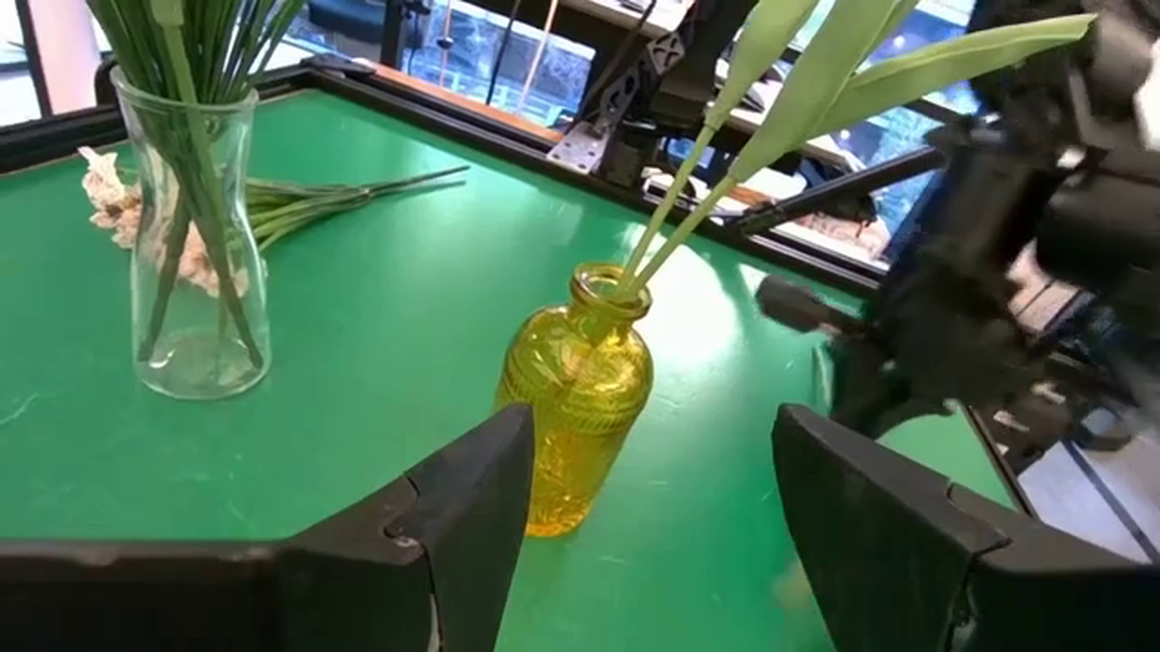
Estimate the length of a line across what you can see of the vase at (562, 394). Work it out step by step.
Real span ≈ 5.8 cm
Opposite edges: (504, 365), (630, 429)
Span in pixels = √((630 - 504)² + (429 - 365)²) = 141 px
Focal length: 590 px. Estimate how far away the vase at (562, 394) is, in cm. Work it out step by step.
Distance = focal length × real span / span in pixels = 590 × 5.8 / 141 = 24.3 cm
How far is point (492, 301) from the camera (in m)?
0.424
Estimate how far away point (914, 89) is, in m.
0.174
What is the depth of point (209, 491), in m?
0.245
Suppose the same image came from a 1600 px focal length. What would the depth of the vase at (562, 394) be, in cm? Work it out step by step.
Distance = focal length × real span / span in pixels = 1600 × 5.8 / 141 = 65.8 cm
